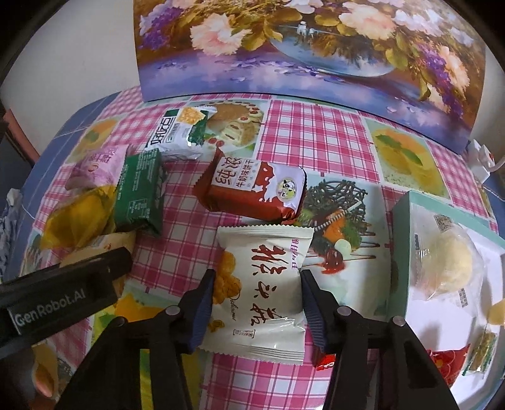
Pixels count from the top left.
Question: With x increasing to the right across the image, is the x-coordinate of the white snack packet at (264, 296) greater than that of the white-and-green pack at (178, 132)?
Answer: yes

Question: If the wrist turned the camera away from the pale green box at (402, 252), would it be turning right or left?
Answer: left

Question: In this photo, which edge of the red-brown biscuit pack at (256, 189) faces toward the white-and-green pack at (178, 132): left or right?
Answer: left

Question: If a tracker's offset is estimated x minus true x (rightward positive), and it put the estimate on the red-brown biscuit pack at (256, 189) when the truth was the green pack at (140, 192), is the offset negative or positive?
Answer: positive

